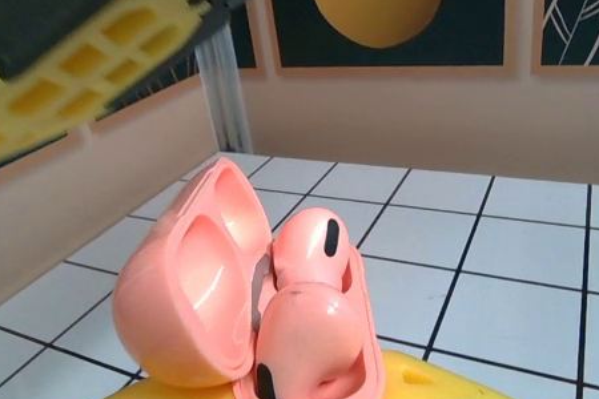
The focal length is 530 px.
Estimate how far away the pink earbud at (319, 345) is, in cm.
7.6
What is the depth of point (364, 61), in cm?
70.7
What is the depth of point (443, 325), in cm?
40.7
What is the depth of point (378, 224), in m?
0.552
